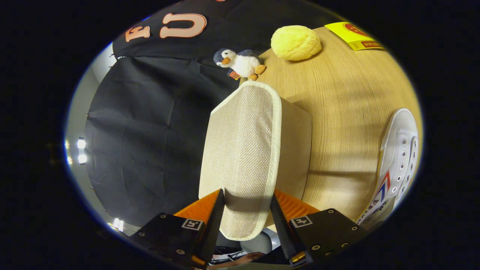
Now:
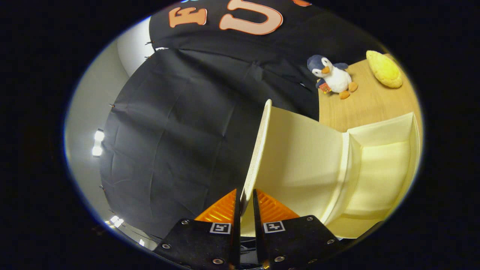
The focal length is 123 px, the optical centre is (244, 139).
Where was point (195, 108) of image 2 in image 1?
[145, 105]
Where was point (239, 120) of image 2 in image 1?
[179, 111]
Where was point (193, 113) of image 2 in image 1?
[144, 110]
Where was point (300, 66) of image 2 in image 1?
hidden
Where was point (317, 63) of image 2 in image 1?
[218, 56]
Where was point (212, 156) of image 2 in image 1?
[161, 143]
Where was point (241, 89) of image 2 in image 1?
[181, 83]
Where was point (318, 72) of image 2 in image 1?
[220, 64]
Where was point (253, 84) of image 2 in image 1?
[191, 78]
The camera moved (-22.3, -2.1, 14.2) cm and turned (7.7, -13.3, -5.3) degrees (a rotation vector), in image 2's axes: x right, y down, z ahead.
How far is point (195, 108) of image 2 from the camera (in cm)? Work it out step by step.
In image 1: (145, 105)
Lens distortion: too large to triangulate
Depth by eye ≈ 69.4 cm
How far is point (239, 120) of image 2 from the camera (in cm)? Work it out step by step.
In image 1: (179, 111)
Lens distortion: too large to triangulate
Depth by eye ≈ 75.9 cm
